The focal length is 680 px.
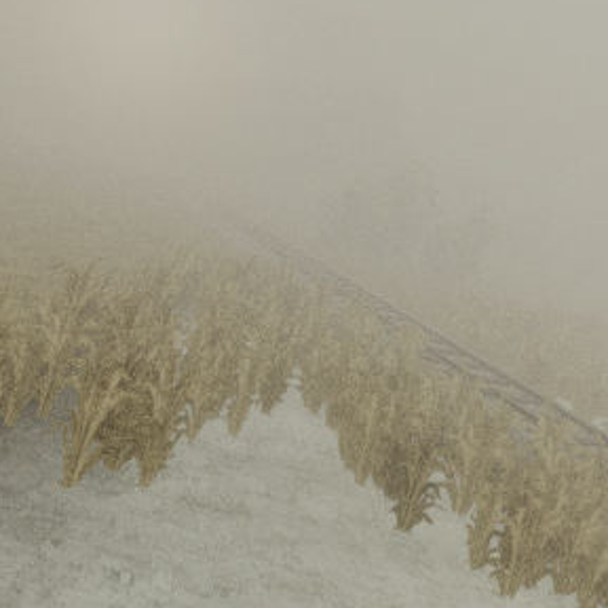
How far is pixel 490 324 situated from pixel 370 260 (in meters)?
20.1

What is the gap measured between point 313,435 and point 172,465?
3.65 meters

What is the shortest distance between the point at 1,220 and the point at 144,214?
40.2 feet

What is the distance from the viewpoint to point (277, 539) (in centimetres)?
1044

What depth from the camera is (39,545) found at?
8852 millimetres

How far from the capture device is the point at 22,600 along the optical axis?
7.97 m

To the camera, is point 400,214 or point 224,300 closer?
point 224,300

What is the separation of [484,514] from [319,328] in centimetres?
833

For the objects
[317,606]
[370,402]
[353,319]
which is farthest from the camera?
[353,319]

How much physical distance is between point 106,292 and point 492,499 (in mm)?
8564

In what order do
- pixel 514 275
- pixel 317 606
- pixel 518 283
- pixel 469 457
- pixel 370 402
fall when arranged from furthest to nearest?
pixel 514 275 > pixel 518 283 > pixel 370 402 > pixel 469 457 > pixel 317 606

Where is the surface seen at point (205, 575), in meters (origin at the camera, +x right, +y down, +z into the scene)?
(-1.16, 3.14, 9.21)

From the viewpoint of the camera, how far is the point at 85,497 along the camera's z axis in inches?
396

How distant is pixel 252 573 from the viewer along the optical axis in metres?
9.53

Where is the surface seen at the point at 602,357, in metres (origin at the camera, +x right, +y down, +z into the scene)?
(13.10, 2.11, 30.09)

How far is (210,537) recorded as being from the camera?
1001 cm

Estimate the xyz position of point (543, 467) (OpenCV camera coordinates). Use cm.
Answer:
(429, 275, 1271)

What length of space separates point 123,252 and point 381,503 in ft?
53.6

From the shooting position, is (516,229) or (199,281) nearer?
(199,281)

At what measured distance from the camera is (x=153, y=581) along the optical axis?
8833 millimetres

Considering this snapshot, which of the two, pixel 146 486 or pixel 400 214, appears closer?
pixel 146 486

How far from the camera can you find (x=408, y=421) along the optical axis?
1235 cm
